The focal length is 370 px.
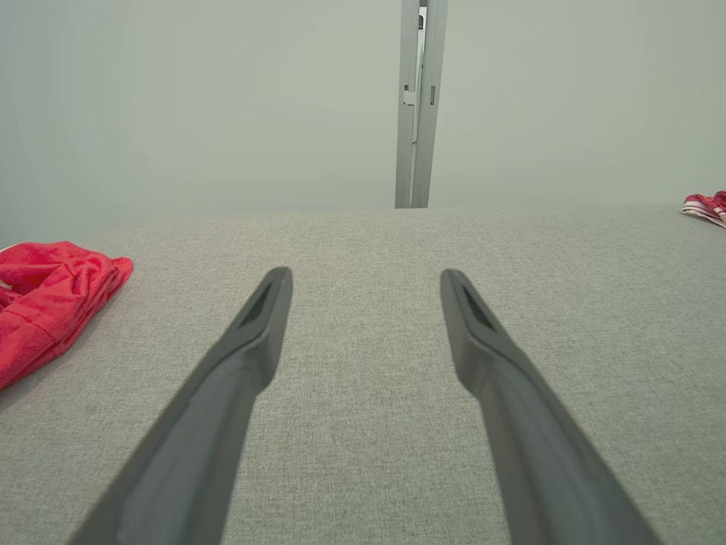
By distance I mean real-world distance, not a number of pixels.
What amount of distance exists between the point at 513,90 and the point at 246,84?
52.9 cm

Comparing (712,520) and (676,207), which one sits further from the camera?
(676,207)

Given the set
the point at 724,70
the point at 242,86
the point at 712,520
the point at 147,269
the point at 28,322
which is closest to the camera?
the point at 712,520

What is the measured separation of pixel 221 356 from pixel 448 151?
795 mm

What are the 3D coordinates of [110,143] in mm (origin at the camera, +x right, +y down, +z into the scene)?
(-518, -266, 721)

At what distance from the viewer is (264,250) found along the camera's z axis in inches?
15.93

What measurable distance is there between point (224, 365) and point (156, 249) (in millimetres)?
408

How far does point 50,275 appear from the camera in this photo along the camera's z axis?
305mm

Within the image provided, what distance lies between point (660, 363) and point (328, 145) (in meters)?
0.662

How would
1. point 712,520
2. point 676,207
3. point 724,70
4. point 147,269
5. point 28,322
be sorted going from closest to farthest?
point 712,520, point 28,322, point 147,269, point 676,207, point 724,70

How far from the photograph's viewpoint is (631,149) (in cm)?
81.8

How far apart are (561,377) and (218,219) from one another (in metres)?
0.436

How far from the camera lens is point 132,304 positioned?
326 millimetres

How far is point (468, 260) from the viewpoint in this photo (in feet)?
1.240

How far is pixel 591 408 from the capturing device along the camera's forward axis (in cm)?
23.9

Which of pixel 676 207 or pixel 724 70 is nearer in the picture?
pixel 676 207

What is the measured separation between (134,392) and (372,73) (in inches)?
26.46

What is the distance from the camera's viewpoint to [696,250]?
40.8 cm

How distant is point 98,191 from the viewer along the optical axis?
2.530ft

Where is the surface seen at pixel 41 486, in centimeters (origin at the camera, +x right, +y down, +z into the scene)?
(-18.1, 12.1, 19.6)

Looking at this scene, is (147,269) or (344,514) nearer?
(344,514)

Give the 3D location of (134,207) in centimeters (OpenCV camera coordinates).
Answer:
(-51.1, -14.7, 79.6)

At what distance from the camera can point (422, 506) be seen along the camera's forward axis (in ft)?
0.645
